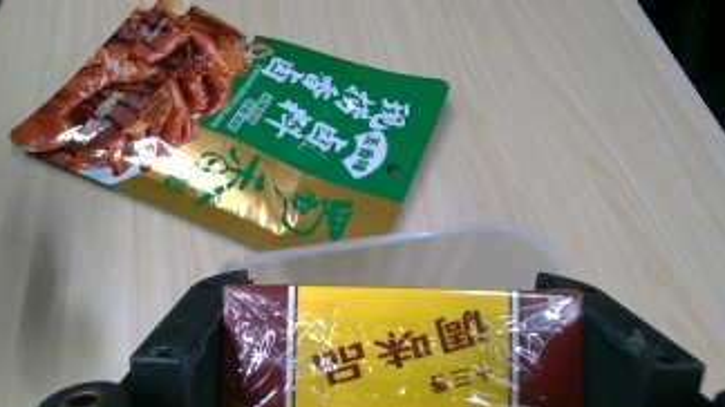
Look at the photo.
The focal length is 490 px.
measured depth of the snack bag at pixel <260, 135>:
29.7 cm
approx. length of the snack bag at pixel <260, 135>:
22.6 cm
